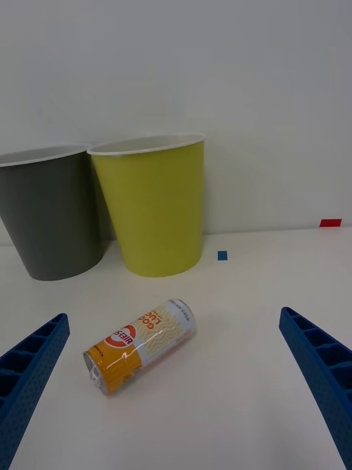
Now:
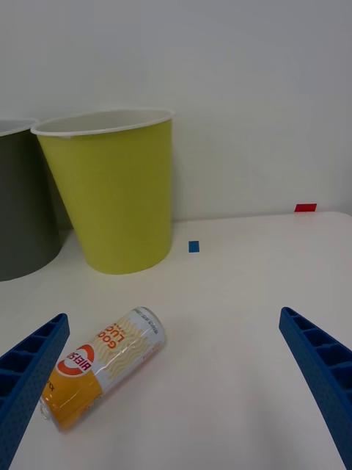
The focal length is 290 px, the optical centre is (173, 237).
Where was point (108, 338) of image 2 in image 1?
[147, 320]
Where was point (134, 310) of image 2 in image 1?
[169, 300]
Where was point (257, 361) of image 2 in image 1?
[279, 350]
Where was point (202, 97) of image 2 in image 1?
[231, 123]
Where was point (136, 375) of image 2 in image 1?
[170, 357]
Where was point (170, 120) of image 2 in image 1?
[202, 142]
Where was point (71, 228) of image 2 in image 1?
[112, 238]
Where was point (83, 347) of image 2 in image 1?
[126, 327]
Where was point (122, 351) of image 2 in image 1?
[158, 332]
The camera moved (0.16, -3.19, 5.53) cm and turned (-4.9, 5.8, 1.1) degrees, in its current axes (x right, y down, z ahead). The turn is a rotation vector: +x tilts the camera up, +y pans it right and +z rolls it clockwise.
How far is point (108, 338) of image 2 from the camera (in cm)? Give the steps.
In image 1: (147, 320)
Lens distortion: small
Without the rotation = (147, 320) rotated by (4.9, -5.8, -1.1) degrees = (119, 295)
Shift in y = 295 - 338 = -43 px
Pixels from centre = 295 - 237 = 58 px
Depth = (focal length * move down - pixels from centre * move ahead) / shift = (290 * (-3.19) - 58 * 5.53) / (-43) = (-925.1 - 320.74) / (-43) = -1245.84 / (-43) = 29.0 cm
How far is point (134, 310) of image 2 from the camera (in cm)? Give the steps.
In image 1: (169, 300)
Lens distortion: small
Without the rotation = (169, 300) rotated by (4.9, -5.8, -1.1) degrees = (141, 275)
Shift in y = 275 - 310 = -35 px
Pixels from centre = 275 - 237 = 38 px
Depth = (focal length * move down - pixels from centre * move ahead) / shift = (290 * (-3.19) - 38 * 5.53) / (-35) = (-925.1 - 210.14) / (-35) = -1135.24 / (-35) = 32.4 cm
